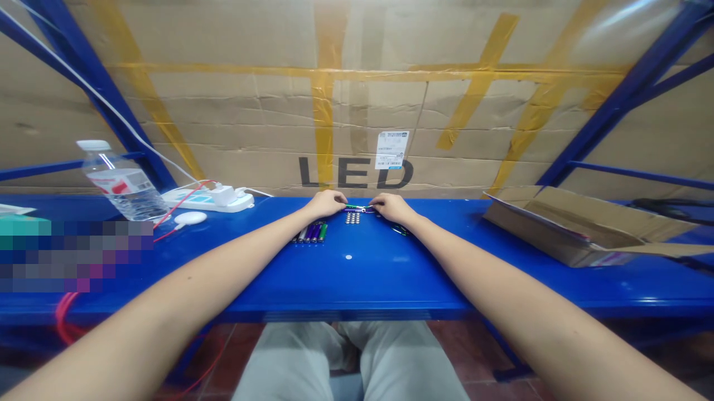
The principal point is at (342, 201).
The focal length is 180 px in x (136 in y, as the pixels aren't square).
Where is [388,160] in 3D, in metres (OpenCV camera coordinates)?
(0.127, -0.150, 0.490)

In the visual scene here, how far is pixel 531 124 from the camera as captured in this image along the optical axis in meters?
0.43

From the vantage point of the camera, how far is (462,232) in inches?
15.87

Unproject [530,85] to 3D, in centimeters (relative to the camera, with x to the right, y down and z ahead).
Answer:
(39.9, -32.6, 37.3)

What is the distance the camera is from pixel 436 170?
517 mm

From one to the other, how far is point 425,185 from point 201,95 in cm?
63.7

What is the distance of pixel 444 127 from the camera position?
1.415 feet

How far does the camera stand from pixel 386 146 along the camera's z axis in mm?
465

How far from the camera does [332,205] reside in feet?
1.29

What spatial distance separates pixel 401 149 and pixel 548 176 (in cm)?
46.7

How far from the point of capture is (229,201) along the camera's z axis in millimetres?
445

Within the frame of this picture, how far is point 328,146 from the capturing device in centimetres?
46.8

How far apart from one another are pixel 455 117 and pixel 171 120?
0.67 meters

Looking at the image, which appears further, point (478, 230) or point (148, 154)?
point (148, 154)

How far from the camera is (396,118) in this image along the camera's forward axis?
420mm

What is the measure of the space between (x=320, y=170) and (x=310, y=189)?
0.09 meters

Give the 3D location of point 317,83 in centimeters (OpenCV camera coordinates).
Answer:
(-5.4, -33.3, 37.6)

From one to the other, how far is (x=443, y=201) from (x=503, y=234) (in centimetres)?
19.7

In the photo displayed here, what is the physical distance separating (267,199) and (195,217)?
0.20 metres
